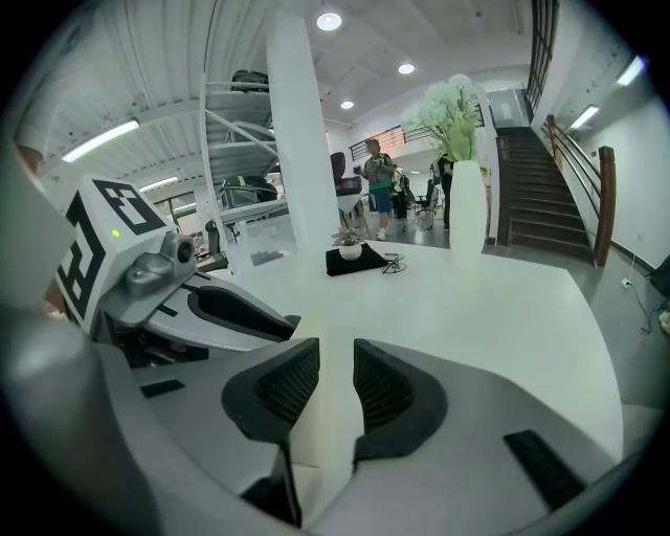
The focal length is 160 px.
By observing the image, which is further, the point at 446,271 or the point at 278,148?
the point at 278,148

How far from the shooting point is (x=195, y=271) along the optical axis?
11.9cm

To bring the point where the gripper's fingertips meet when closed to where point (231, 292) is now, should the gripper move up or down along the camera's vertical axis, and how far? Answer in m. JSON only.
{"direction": "up", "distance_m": 0.026}

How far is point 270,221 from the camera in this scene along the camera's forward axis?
3.405 ft

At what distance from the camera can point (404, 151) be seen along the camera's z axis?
5024 millimetres

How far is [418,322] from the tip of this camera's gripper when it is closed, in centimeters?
13.8

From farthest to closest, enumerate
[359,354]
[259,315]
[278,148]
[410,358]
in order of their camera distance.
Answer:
[278,148] → [259,315] → [359,354] → [410,358]

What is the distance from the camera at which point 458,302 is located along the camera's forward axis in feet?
0.656

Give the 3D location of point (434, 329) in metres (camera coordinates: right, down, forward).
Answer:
(0.119, 0.081, 0.168)

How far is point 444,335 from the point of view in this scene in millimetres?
155

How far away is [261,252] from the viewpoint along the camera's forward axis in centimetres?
109.4

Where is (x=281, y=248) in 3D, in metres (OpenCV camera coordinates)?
(-0.421, -0.110, 1.151)

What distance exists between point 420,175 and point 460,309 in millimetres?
6474

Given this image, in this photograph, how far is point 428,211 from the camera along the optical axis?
4.591m

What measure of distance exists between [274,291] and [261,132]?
1241mm

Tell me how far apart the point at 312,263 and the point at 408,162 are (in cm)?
659.3

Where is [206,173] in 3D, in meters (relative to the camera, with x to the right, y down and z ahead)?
(-0.748, -0.517, 0.686)

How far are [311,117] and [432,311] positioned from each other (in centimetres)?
113.2

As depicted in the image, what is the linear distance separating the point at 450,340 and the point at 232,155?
143.2cm

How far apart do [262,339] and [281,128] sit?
1.121m

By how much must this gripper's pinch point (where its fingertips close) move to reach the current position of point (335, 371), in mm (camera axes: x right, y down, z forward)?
(5, 57, 37)

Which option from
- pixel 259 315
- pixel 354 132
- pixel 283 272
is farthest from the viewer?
pixel 354 132

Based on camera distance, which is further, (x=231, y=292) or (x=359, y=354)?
(x=231, y=292)

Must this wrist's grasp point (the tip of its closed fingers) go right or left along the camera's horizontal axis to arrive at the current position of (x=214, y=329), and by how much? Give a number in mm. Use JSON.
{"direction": "left", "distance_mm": 70}

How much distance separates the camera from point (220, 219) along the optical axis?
0.793 metres

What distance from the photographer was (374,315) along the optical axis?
214 mm

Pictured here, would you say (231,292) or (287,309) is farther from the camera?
(287,309)
